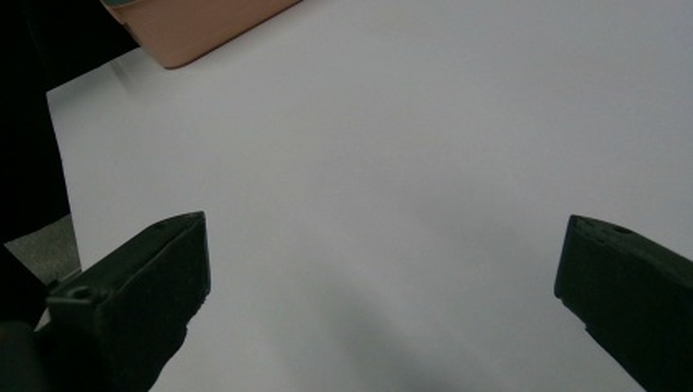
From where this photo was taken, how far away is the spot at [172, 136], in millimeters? roughly 309 millimeters
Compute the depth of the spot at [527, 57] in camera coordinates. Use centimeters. roughly 25.1 centimeters
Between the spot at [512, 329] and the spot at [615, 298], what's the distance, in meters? roughly 0.074 meters
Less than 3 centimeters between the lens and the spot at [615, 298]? no
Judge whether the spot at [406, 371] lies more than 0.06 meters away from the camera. yes
